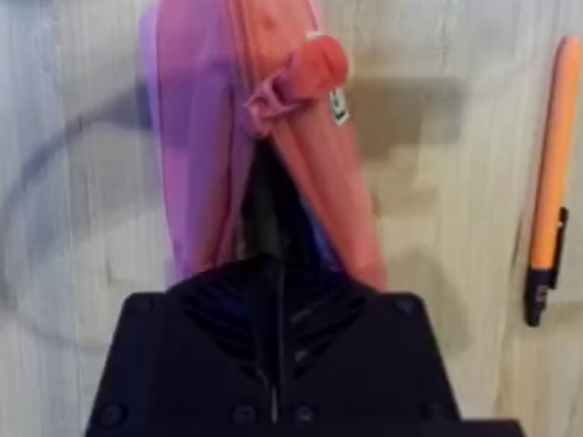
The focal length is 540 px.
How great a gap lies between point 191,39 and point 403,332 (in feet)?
0.441

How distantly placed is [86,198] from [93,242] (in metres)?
0.023

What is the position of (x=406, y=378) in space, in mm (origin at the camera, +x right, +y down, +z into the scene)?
(29, 40, 137)

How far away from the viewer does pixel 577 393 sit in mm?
314

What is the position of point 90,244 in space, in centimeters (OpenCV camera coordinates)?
(-10.1, 1.3, 26.7)

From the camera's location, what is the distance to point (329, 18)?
250 mm

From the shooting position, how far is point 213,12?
0.175 m

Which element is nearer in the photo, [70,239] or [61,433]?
[70,239]

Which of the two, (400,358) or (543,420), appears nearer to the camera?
(400,358)

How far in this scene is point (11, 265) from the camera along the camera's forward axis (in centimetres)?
26.6

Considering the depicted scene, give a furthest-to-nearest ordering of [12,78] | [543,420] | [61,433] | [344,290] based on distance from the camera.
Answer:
1. [543,420]
2. [61,433]
3. [12,78]
4. [344,290]

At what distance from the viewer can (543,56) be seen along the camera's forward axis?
263 millimetres

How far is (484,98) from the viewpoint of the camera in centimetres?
26.5

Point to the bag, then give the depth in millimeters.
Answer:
(232, 127), 179 millimeters

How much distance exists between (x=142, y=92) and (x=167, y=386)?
0.160 meters

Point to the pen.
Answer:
[552, 171]

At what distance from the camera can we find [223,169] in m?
0.183

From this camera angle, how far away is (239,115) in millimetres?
177

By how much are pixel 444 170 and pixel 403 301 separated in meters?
0.125
